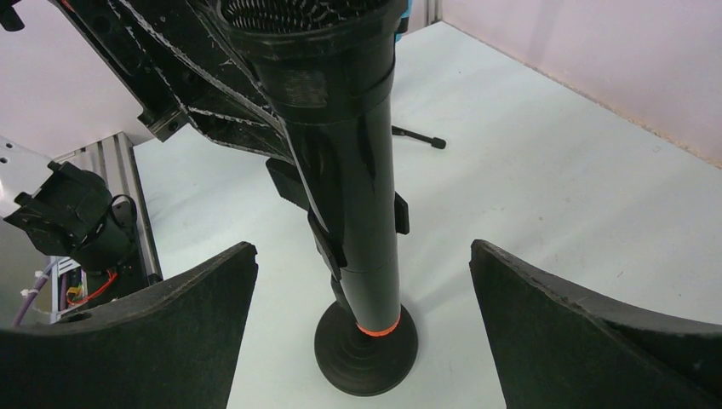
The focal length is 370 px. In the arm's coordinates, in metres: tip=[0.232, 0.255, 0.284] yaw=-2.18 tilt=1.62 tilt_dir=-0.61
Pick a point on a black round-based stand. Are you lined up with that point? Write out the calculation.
Black round-based stand: at (364, 361)
Where the gripper would land, going straight down: (362, 248)
Error right in the picture: about -0.029 m
Error up in the picture: about 0.045 m (measured in the arm's xy plane; from this camera angle, the point appears below the landing spot)
Picture right, in the arm's axes = (cos(yaw), sin(yaw)) = (cos(-2.18), sin(-2.18)) = (-0.572, -0.820)
Picture up, in the arm's axes = (-sin(yaw), cos(yaw)) = (0.820, -0.572)
Move = error right * picture right + error up * picture up = -0.029 * (-0.572, -0.820) + 0.045 * (0.820, -0.572) = (0.053, -0.002) m
Target = tip + move = (0.232, 0.255) + (0.053, -0.002) = (0.285, 0.253) m
Distance to move = sqrt(0.053^2 + (-0.002)^2) = 0.053 m
Lined up (within 0.02 m)? 0.053 >= 0.02, so no
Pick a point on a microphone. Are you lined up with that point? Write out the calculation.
Microphone: at (312, 46)
Where the gripper would land, going straight down: (362, 248)
Error right in the picture: about -0.004 m
Error up in the picture: about 0.004 m
Picture right, in the arm's axes = (cos(yaw), sin(yaw)) = (cos(-2.18), sin(-2.18)) = (-0.572, -0.820)
Picture up, in the arm's axes = (-sin(yaw), cos(yaw)) = (0.820, -0.572)
Move = error right * picture right + error up * picture up = -0.004 * (-0.572, -0.820) + 0.004 * (0.820, -0.572) = (0.006, 0.001) m
Target = tip + move = (0.232, 0.255) + (0.006, 0.001) = (0.238, 0.256) m
Distance to move = sqrt(0.006^2 + 0.001^2) = 0.006 m
Lined up (within 0.02 m)? 0.006 < 0.02, so yes
